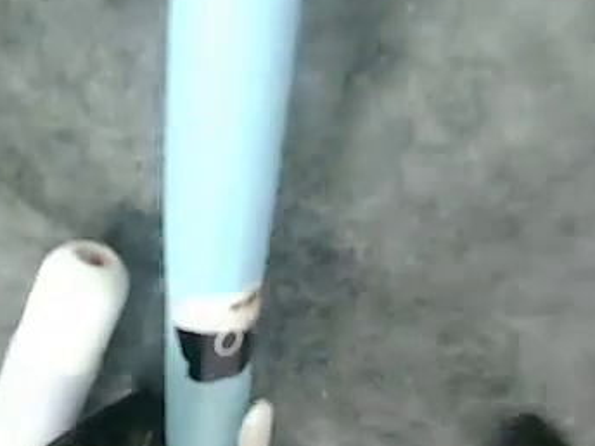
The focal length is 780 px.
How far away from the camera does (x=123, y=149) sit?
9.5cm

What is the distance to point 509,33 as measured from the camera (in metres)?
0.090

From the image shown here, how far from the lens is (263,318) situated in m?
0.106

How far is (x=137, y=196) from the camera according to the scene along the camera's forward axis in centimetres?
9.8

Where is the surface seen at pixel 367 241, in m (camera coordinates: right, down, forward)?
(0.009, 0.002, 0.101)

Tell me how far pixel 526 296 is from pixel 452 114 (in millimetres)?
28

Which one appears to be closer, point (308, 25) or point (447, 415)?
point (308, 25)

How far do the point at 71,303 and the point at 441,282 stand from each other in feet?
0.157

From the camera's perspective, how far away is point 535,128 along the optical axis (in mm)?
95

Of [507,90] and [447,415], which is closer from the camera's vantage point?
[507,90]

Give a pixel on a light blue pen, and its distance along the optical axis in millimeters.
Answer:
[223,137], 74 millimeters

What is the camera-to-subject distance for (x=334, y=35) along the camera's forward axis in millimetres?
90

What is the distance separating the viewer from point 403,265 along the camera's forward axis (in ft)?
0.338

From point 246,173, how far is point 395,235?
0.030 m

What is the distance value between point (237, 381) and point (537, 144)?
0.149ft

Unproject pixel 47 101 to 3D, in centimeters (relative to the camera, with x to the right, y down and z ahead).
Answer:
(-3.0, -1.5, 9.2)

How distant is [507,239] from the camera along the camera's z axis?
0.101m

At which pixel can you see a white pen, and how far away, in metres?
(44, 355), 0.098 metres
